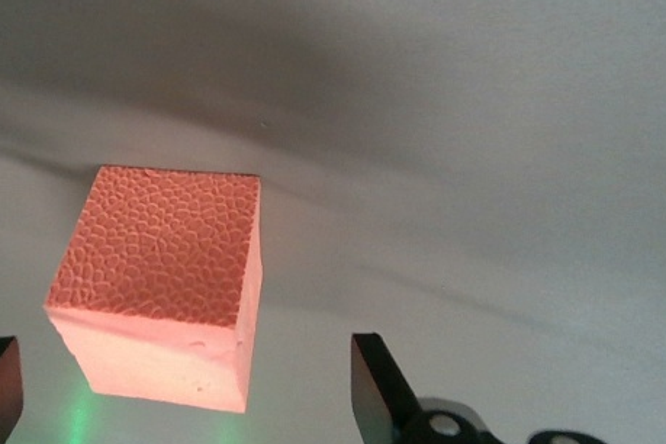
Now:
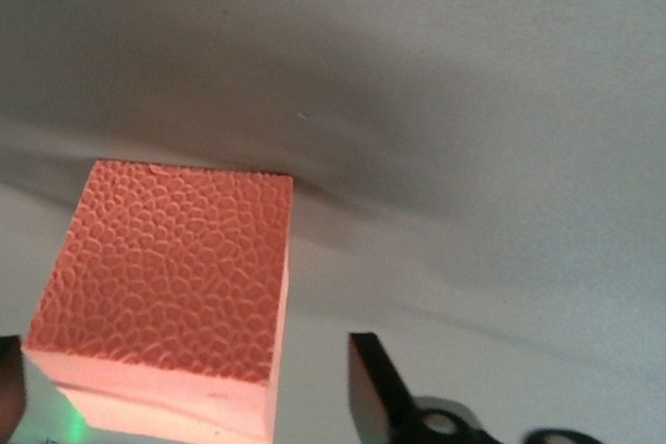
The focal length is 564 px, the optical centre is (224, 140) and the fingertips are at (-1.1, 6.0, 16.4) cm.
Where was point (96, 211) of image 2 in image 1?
[101, 204]
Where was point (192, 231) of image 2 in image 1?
[178, 219]
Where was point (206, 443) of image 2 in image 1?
[191, 402]
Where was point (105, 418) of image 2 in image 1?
[107, 380]
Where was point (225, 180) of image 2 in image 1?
[205, 180]
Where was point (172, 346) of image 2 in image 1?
[161, 302]
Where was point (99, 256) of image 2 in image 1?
[104, 238]
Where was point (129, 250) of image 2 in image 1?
[128, 233]
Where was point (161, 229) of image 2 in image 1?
[154, 218]
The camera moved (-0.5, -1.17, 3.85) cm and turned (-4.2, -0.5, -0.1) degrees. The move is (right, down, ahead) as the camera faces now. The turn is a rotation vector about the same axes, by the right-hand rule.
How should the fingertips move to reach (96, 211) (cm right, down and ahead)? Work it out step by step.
Match in image 1: (101, 204)
Lens distortion: small
Without the rotation = (101, 204) rotated by (4.2, 0.5, 0.1) degrees = (107, 162)
Disparity in y = 162 - 211 = -49 px
Pixels from centre = 162 - 140 = 22 px
Depth = (focal length * move down - pixels from centre * move ahead) / disparity = (564 * (-1.17) - 22 * 3.85) / (-49) = (-659.88 - 84.7) / (-49) = -744.58 / (-49) = 15.2 cm
Right of the camera = (x - centre x) * depth / focal length = (96 - 224) * 15.2 / 564 = -3.4 cm
Down from the camera = (y - centre y) * depth / focal length = (211 - 140) * 15.2 / 564 = 1.9 cm
From the fingertips = (right, down, depth) - fingertips = (-3.4, 1.9, 15.2) - (-1.1, 6.0, 16.4) = (-2.3, -4.1, -1.2) cm
Between the fingers? no
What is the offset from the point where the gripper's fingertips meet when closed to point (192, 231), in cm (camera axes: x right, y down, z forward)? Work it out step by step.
Match in image 1: (178, 219)
Lens distortion: small
Without the rotation = (178, 219) rotated by (4.2, 0.5, 0.1) degrees = (183, 177)
Disparity in y = 177 - 231 = -54 px
Pixels from centre = 177 - 140 = 37 px
Depth = (focal length * move down - pixels from centre * move ahead) / disparity = (564 * (-1.17) - 37 * 3.85) / (-54) = (-659.88 - 142.45) / (-54) = -802.33 / (-54) = 14.9 cm
Right of the camera = (x - centre x) * depth / focal length = (192 - 224) * 14.9 / 564 = -0.8 cm
Down from the camera = (y - centre y) * depth / focal length = (231 - 140) * 14.9 / 564 = 2.4 cm
From the fingertips = (right, down, depth) - fingertips = (-0.8, 2.4, 14.9) - (-1.1, 6.0, 16.4) = (0.3, -3.6, -1.5) cm
Between the fingers? no
